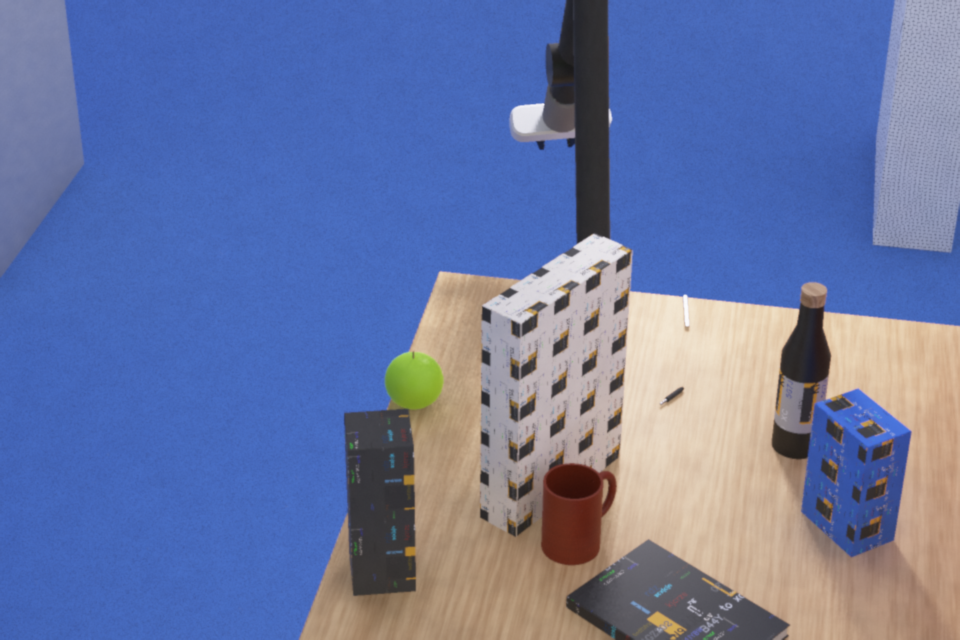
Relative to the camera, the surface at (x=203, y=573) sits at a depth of 11.8 ft.
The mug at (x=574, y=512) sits 7.2 ft from the camera.
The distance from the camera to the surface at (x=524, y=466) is 7.3 ft.
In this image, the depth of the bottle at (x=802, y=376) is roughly 7.7 ft.
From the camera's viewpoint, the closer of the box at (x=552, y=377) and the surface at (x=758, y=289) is the box at (x=552, y=377).
